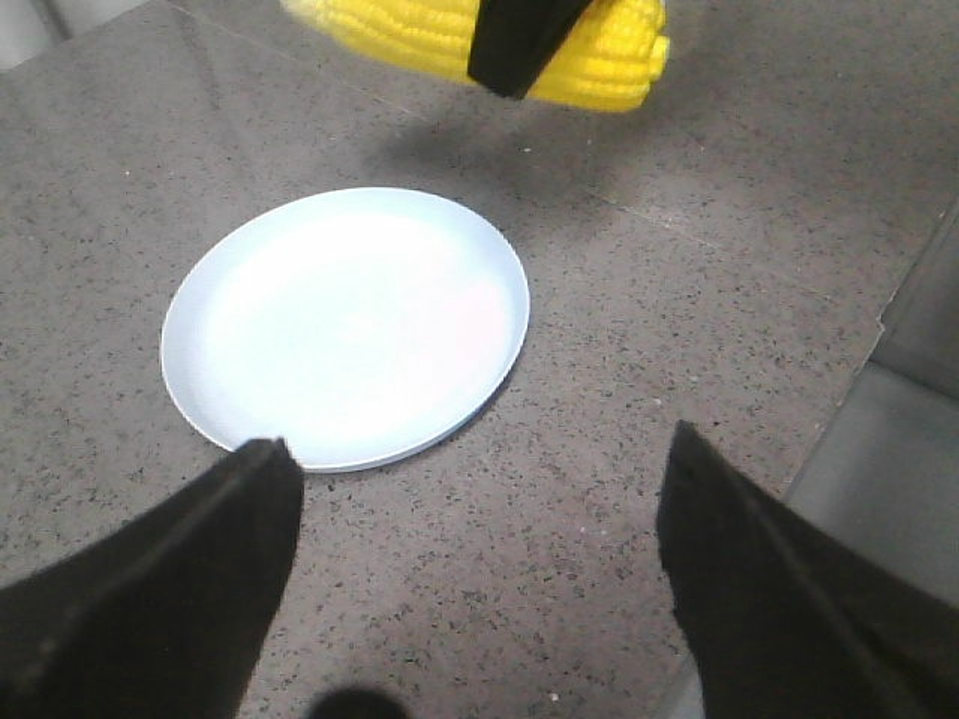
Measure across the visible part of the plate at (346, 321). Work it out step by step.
Real size ≈ 18.2 cm
Edges: (167, 390), (524, 271)
Size in the image = sqrt((524 - 167)^2 + (390 - 271)^2) = 376 px
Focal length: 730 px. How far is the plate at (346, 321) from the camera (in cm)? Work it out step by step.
Depth = focal length * real size / size in the image = 730 * 18.2 / 376 = 35.3 cm
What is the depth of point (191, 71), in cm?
56.9
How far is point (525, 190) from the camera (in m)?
0.451
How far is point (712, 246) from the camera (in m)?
0.408
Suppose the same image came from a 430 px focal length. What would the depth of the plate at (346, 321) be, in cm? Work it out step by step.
Depth = focal length * real size / size in the image = 430 * 18.2 / 376 = 20.8 cm
